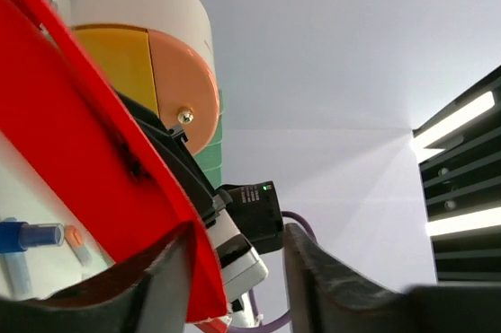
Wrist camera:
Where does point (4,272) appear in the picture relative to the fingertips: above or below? below
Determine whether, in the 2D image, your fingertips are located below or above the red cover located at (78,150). below
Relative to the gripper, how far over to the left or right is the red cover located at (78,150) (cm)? left by 6
